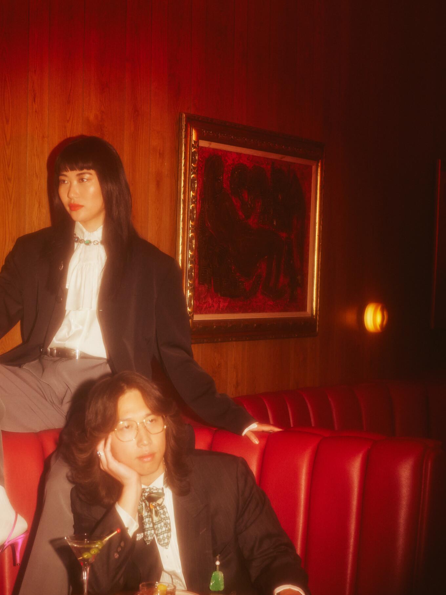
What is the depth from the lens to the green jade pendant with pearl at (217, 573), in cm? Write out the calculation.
Edge pixels: (216, 556), (216, 592)
Real size across the view ~ 9.9 cm
Size in pixels = 592 - 556 = 36 px
Focal length ~ 920 px
Depth = focal length * real size / size in pixels = 920 * 9.9 / 36 = 253.0 cm
